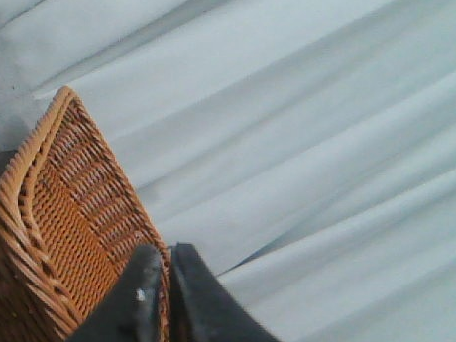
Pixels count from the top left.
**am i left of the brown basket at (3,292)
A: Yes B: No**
B

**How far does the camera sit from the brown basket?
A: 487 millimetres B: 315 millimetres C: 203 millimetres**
C

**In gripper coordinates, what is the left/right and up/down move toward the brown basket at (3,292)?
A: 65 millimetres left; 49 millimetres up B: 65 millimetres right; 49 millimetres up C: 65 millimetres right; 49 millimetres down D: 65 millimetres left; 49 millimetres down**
D

